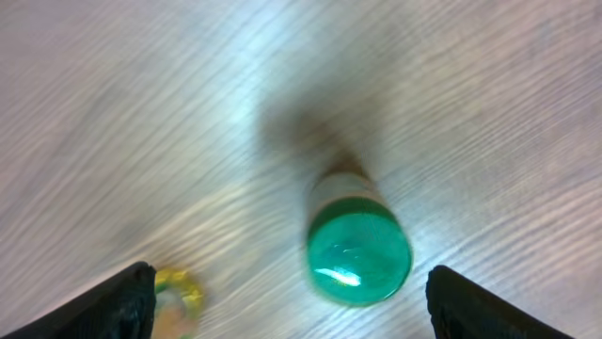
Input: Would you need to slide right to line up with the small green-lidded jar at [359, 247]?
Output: Yes
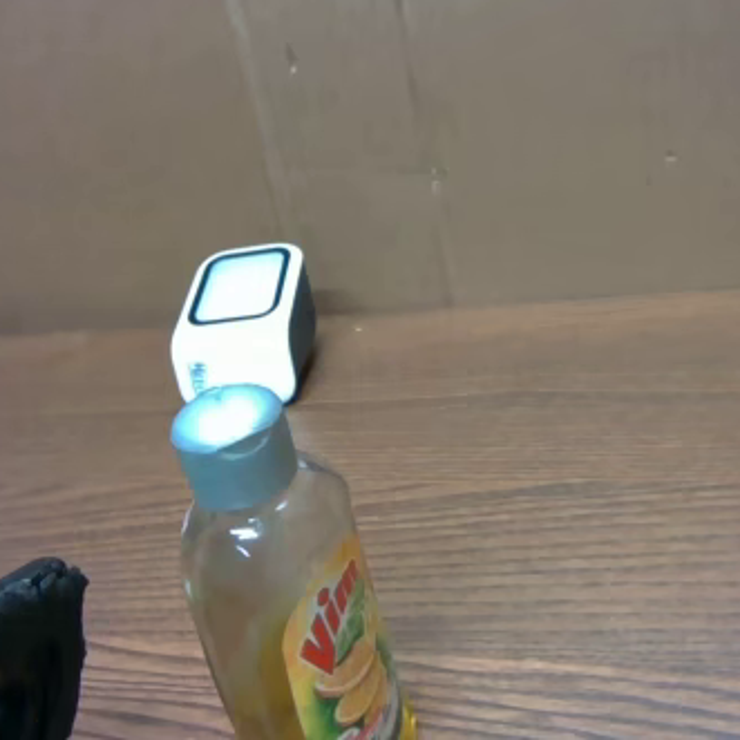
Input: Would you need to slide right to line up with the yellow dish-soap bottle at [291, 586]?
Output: No
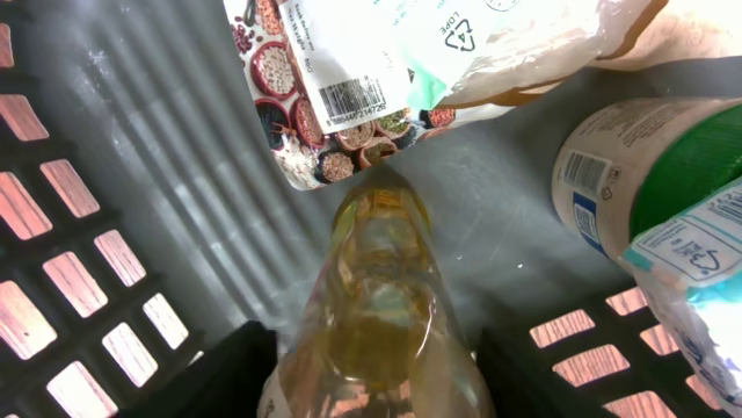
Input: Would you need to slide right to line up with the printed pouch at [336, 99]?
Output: No
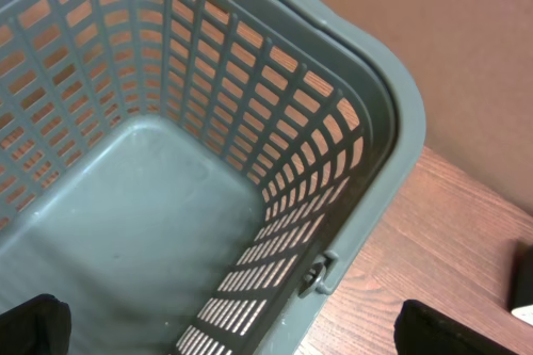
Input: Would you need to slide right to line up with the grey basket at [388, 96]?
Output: Yes
